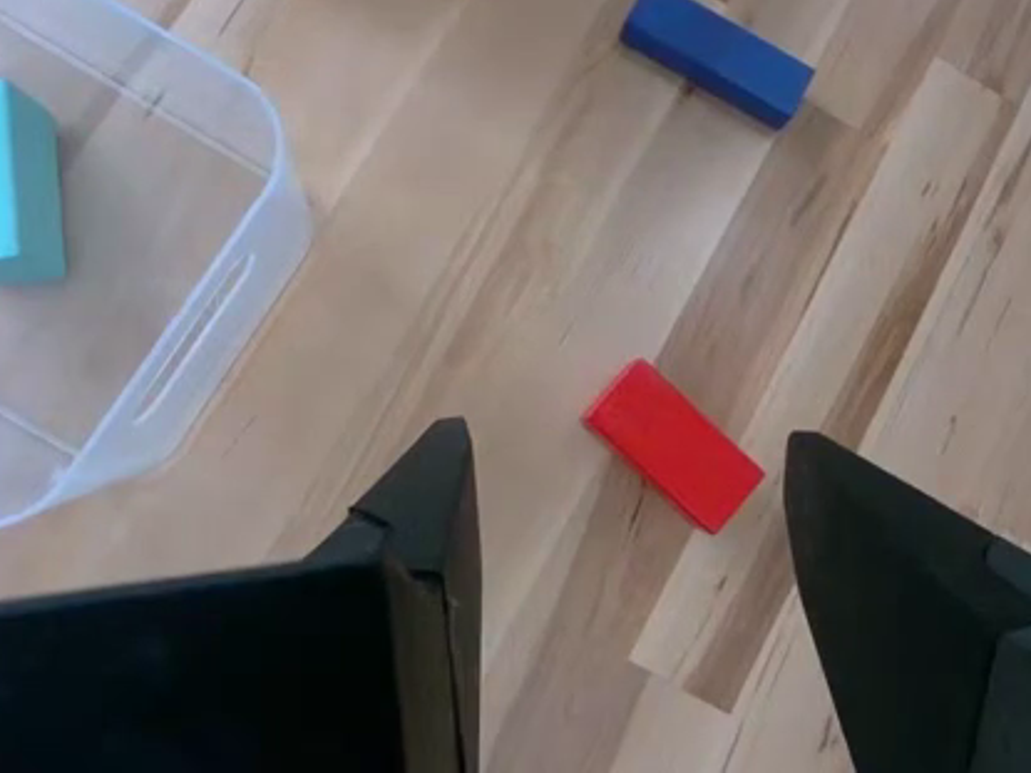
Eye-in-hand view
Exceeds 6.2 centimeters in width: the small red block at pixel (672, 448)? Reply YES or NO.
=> NO
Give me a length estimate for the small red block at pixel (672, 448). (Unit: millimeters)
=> 63 millimeters
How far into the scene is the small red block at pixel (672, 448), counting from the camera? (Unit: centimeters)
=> 28.3 centimeters
